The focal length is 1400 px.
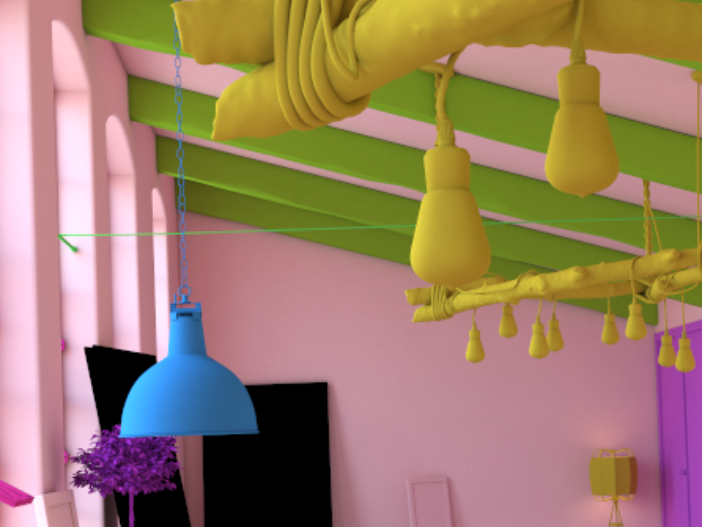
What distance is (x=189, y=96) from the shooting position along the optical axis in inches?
378

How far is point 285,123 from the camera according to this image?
6.43 ft

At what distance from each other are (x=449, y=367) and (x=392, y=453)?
0.98m

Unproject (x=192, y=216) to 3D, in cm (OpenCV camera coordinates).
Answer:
(-145, -42, 1323)

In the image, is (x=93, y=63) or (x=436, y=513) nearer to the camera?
(x=93, y=63)

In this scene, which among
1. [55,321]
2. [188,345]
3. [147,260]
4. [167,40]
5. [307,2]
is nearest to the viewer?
[307,2]

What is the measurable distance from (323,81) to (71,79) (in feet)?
20.0

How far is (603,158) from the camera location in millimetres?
1860

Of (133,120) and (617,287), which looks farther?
(133,120)

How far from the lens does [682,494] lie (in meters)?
12.3

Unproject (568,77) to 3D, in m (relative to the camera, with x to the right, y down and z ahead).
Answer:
(0.29, -0.25, 1.90)

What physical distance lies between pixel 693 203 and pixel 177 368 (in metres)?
4.94

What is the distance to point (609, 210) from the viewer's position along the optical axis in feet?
31.6

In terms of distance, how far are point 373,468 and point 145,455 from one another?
7.03m

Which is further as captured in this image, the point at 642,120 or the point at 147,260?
the point at 147,260

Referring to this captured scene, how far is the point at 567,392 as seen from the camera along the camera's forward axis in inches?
518

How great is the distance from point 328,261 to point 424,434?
1856mm

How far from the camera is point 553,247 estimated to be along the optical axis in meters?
11.4

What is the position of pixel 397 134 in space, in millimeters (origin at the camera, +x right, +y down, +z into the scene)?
(314, -847, 9371)

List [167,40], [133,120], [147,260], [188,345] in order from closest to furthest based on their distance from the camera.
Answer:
[188,345] → [167,40] → [133,120] → [147,260]

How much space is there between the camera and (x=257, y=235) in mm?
13236

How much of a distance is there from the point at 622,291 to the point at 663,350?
1.43ft

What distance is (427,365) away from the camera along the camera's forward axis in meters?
13.1
